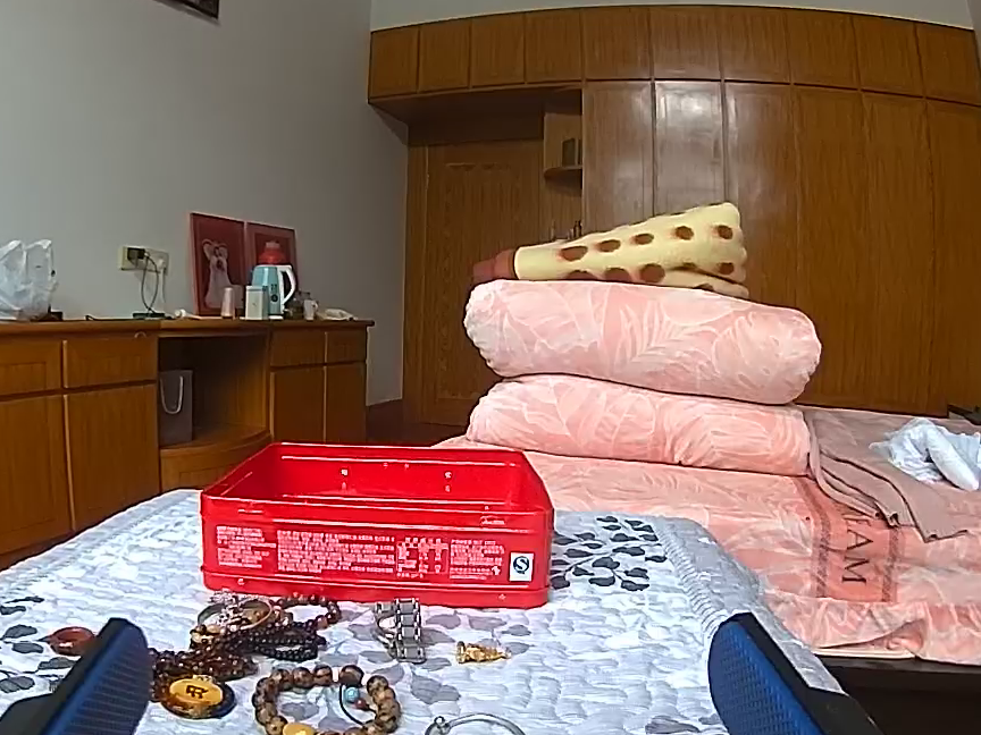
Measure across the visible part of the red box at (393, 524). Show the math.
Physical size ≈ 24.0 cm
Edges: (202, 520), (552, 529)
Size in pixels = √((552 - 202)² + (529 - 520)²) = 350 px
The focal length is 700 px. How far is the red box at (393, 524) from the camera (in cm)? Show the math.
Depth = focal length · physical size / size in pixels = 700 · 24.0 / 350 = 48.0 cm
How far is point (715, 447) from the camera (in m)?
1.137
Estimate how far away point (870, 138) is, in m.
2.920
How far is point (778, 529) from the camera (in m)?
0.910
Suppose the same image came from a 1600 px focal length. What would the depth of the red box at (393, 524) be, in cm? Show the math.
Depth = focal length · physical size / size in pixels = 1600 · 24.0 / 350 = 109.7 cm
